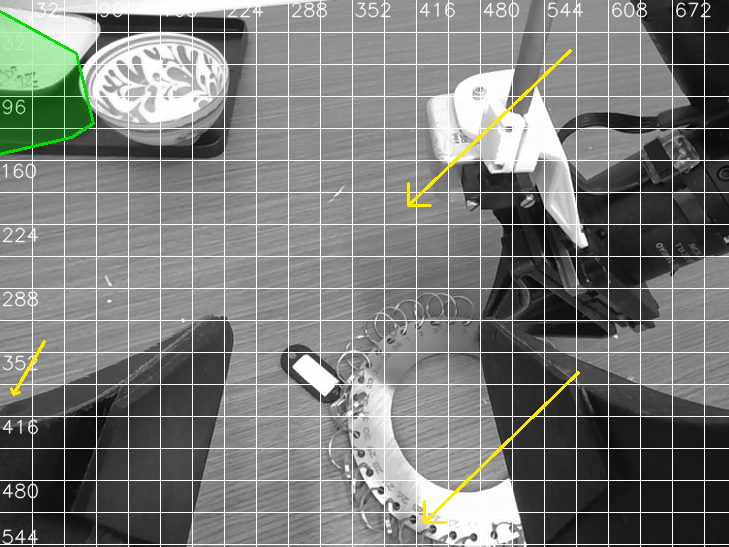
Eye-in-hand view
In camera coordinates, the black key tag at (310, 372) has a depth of 0.286m.
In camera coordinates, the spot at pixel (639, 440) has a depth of 0.065m.
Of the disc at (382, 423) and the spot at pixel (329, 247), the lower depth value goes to the disc at (382, 423).
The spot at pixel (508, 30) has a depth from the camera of 0.542m.
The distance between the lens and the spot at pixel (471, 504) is 0.249m.
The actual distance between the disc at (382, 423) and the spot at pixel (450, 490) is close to 0.053m.
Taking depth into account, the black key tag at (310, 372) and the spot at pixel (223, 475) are 0.077m apart.
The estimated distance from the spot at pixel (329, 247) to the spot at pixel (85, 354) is 0.179m.
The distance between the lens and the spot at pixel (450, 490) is 0.253m.
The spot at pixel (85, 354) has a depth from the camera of 0.286m.
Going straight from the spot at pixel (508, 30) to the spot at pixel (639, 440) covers 0.592m.
